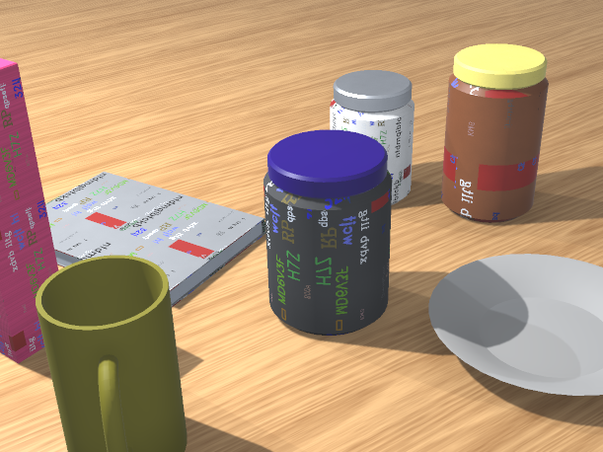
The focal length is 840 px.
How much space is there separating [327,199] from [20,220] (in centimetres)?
19.7

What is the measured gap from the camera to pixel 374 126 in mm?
696

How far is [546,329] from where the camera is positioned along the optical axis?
580 mm

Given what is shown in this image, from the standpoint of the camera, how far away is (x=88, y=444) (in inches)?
17.77

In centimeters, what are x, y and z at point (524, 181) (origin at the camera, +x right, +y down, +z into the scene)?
(18.2, -3.7, 69.5)

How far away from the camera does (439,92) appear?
97.9cm

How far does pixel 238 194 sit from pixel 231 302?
17.2 centimetres

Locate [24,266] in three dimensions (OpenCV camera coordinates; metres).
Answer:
(-0.182, 0.027, 0.541)

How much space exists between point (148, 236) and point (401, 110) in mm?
234

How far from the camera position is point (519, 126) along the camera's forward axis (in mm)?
666

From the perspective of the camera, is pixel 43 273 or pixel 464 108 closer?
pixel 43 273

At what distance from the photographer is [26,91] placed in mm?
1024

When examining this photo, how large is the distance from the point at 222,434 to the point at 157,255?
7.61 inches

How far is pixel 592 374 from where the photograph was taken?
53.7 cm

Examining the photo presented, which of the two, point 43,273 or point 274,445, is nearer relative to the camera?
point 274,445

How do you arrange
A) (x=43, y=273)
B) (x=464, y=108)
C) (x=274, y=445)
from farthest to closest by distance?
(x=464, y=108), (x=43, y=273), (x=274, y=445)

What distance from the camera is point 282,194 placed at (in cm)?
54.0

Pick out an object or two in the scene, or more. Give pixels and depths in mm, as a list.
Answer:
- jar (328, 231): 535 mm
- mug (112, 356): 417 mm
